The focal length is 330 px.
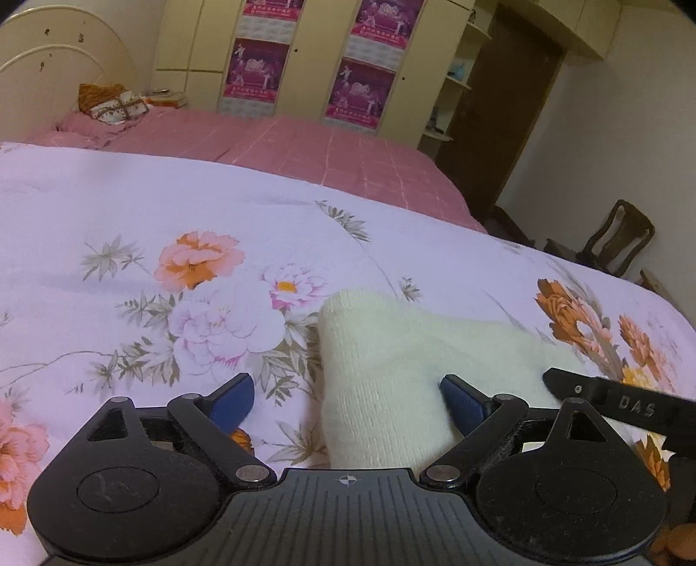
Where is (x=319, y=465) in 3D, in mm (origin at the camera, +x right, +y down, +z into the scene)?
(-12, 69, 126)

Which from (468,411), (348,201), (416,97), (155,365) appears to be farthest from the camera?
(416,97)

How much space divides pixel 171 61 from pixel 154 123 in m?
0.90

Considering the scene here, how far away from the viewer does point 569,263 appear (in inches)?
15.69

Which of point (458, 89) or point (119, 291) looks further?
point (458, 89)

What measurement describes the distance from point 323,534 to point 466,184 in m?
3.25

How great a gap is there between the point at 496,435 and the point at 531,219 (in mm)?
3193

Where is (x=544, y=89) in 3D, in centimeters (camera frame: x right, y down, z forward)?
(183.7, -200.4, 215.4)

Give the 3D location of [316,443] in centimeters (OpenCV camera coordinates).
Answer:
(-1.4, 6.2, 13.3)

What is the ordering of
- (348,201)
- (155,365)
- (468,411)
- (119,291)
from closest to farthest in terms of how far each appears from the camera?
1. (468,411)
2. (155,365)
3. (119,291)
4. (348,201)

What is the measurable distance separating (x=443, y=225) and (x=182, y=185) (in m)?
0.27

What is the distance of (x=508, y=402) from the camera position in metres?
0.09

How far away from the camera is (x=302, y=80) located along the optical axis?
1.81m

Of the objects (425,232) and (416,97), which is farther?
(416,97)

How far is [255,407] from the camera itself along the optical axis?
13.5 centimetres

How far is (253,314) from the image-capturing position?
174 millimetres

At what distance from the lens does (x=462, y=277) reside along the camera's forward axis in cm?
27.2

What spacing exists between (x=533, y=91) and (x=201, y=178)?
3234 millimetres

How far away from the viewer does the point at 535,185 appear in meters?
2.60

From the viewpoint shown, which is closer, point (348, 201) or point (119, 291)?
point (119, 291)

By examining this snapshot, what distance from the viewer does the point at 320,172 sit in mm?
1041

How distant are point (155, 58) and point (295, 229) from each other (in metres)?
2.44

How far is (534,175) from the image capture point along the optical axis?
260.2 cm
